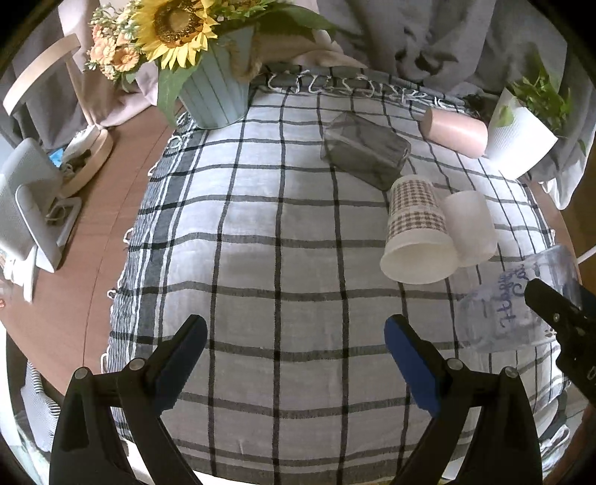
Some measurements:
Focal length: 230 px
Is the spot at (149, 173) nearer to the point the photo was taken from than the spot at (171, 226)?
[A] Yes
[B] No
B
Order the spot at (417, 85) and the spot at (389, 184) by distance to the camera: which is closest?
[A] the spot at (389, 184)
[B] the spot at (417, 85)
A
Need depth of the spot at (290, 112) from the camera.
[A] 55.5 inches
[B] 26.5 inches
[C] 116.4 inches
[D] 12.6 inches
D
depth from camera for the spot at (272, 364)
[A] 7.0 inches
[B] 4.1 inches
A
Looking at this photo, what's the depth of the spot at (441, 331)?
[A] 7.3 inches
[B] 13.9 inches
A
